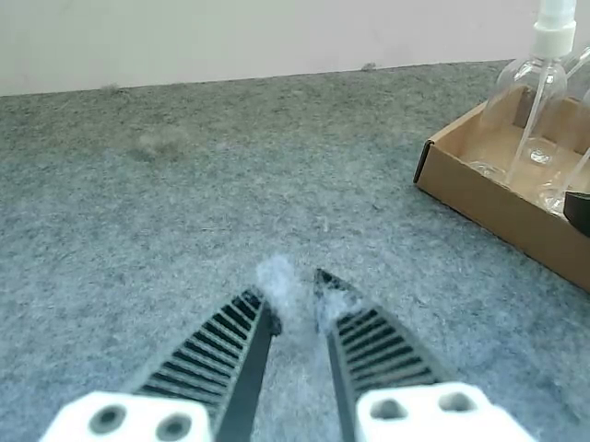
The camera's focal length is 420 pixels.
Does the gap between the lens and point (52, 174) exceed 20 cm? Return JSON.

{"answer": true}

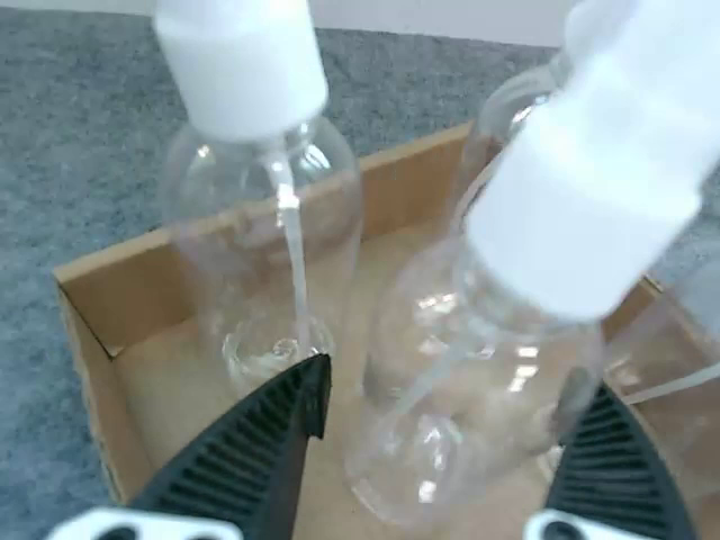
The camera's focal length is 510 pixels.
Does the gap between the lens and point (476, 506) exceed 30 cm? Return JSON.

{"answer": false}

